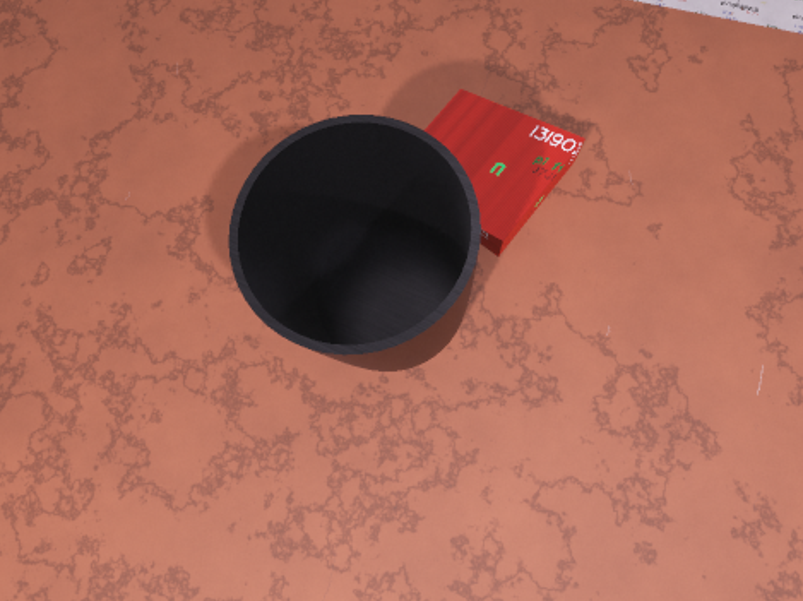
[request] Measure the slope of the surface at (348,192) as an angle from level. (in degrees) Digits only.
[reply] 89
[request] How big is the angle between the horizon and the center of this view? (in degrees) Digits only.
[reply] 76
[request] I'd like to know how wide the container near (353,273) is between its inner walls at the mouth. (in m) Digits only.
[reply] 0.09
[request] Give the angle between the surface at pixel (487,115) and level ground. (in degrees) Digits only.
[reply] 18
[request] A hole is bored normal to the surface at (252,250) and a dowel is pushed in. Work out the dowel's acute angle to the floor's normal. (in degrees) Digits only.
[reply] 90
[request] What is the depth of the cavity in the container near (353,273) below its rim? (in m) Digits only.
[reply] 0.11
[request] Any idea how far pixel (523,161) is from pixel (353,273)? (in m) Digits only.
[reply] 0.12
